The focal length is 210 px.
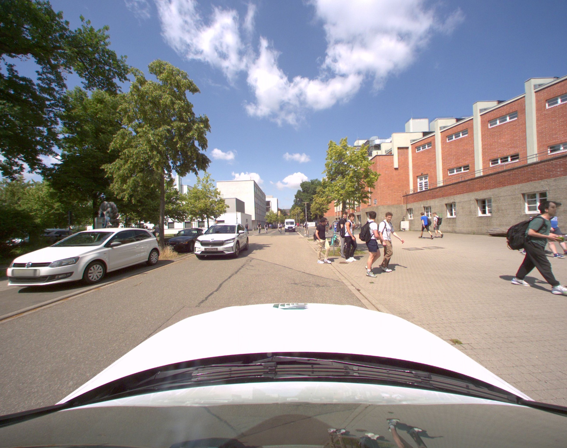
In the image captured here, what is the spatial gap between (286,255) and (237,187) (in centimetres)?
6171

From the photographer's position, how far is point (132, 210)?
55.7ft

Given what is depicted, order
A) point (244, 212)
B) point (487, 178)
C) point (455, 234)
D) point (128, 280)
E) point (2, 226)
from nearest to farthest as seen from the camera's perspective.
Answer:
point (128, 280) → point (2, 226) → point (487, 178) → point (455, 234) → point (244, 212)

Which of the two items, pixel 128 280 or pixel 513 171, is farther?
pixel 513 171

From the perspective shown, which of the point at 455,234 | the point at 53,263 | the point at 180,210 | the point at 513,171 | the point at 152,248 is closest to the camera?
the point at 53,263

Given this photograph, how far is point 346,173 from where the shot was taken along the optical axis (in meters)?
10.2

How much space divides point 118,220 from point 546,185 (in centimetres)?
2466

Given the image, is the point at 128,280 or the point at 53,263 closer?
the point at 53,263

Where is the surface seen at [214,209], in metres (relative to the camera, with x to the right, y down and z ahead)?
(-10.03, -1.87, 29.27)

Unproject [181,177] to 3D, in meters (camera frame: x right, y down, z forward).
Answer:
(-5.76, -2.44, 11.58)

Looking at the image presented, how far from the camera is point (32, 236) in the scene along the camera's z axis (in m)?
11.2

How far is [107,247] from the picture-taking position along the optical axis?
621 cm

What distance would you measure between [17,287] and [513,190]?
22.1 m

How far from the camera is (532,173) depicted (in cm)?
1173

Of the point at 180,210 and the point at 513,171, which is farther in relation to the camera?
the point at 180,210

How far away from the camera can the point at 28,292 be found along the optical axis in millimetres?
5013

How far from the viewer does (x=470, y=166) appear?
19.7m

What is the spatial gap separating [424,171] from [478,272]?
21.9m

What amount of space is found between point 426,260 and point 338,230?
3.18 meters

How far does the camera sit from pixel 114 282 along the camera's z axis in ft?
19.2

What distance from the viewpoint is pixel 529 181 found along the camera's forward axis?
11899 mm

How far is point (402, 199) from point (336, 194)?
18376mm

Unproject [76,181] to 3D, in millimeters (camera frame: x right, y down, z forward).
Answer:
(-15047, -2927, 15112)
